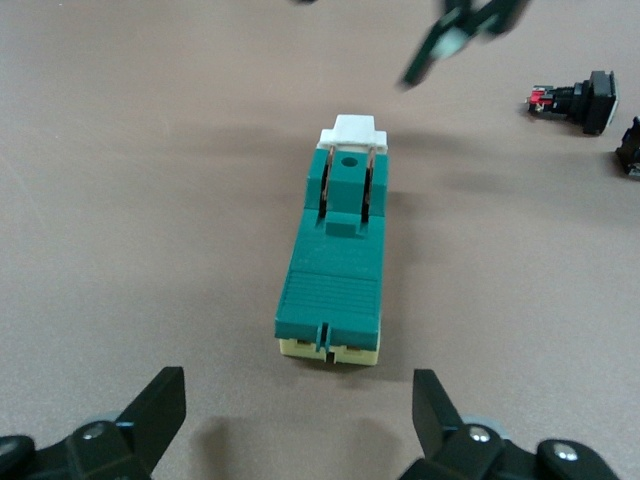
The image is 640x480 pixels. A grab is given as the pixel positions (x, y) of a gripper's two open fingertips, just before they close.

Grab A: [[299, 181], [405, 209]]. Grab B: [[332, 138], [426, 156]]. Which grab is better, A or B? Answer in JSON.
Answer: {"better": "A", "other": "slips"}

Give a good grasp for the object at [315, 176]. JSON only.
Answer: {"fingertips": [[282, 228], [402, 239]]}

